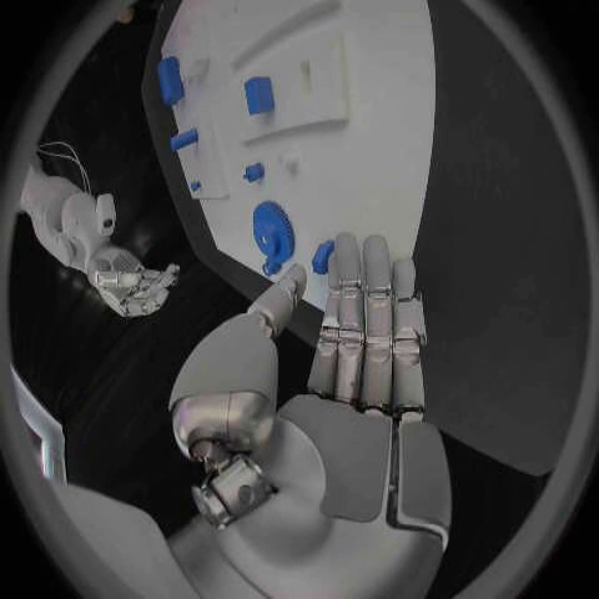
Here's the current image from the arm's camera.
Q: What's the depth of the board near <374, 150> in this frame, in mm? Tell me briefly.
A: The z-distance from the camera to the board near <374, 150> is 84mm.
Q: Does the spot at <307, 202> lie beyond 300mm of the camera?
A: No
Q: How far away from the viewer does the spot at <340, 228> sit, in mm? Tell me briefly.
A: The spot at <340, 228> lies at roughly 135mm from the camera.
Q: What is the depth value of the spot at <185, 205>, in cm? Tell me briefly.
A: The camera is separated from the spot at <185, 205> by 37.5cm.
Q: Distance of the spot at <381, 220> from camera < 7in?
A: Yes
